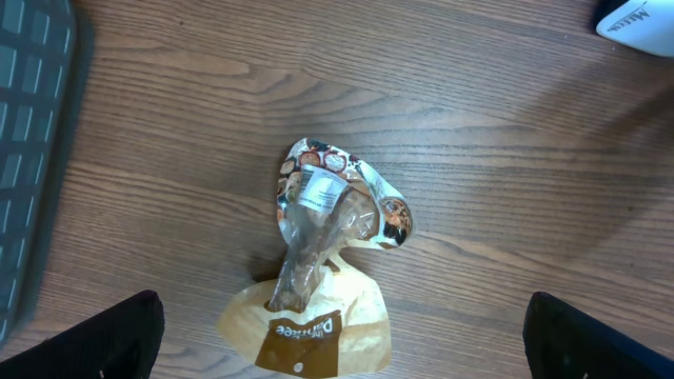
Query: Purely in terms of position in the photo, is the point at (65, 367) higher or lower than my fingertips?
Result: lower
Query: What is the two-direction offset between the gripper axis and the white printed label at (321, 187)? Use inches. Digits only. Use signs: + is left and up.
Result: [0.6, -2.1]
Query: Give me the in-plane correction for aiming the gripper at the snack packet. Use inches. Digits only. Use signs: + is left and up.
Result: [1.2, -6.1]
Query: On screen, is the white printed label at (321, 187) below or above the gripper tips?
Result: above
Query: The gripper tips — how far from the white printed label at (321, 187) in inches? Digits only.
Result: 7.8
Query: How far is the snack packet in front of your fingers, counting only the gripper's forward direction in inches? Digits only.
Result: 5.5
